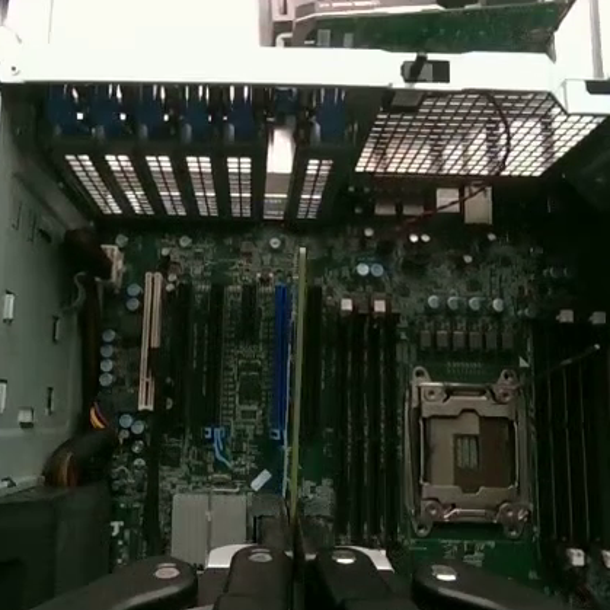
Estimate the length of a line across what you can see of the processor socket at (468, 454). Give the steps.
True size ≈ 8.3 cm
Edges: (468, 385), (468, 521)
Apparent size = 521 - 385 = 136 px
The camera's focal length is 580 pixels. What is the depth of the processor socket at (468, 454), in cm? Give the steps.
Depth = focal length * true size / apparent size = 580 * 8.3 / 136 = 35.4 cm
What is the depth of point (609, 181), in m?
0.31
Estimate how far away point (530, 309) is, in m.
0.36
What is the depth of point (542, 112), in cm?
27.3
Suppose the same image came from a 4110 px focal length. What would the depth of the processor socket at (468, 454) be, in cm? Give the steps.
Depth = focal length * true size / apparent size = 4110 * 8.3 / 136 = 250.8 cm
